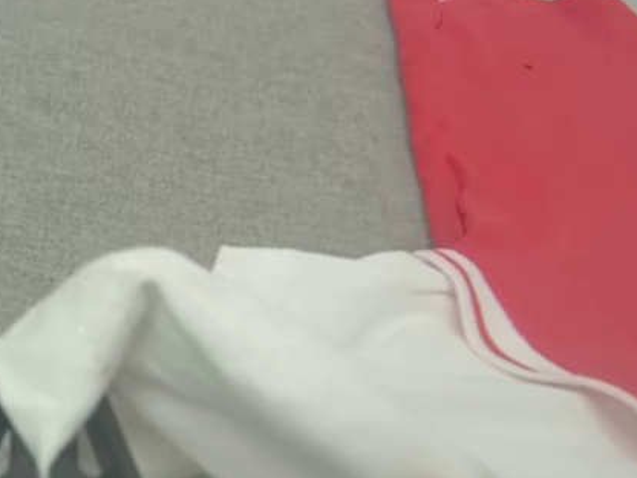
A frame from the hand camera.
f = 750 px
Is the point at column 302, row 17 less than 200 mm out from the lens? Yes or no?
No
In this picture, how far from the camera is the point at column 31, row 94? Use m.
I'd estimate 0.236 m.
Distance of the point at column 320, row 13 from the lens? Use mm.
Looks like 350 mm.
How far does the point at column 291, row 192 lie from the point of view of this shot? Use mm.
It's 240 mm away.
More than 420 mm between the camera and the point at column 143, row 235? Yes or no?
No
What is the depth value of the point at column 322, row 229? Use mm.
232 mm from the camera.
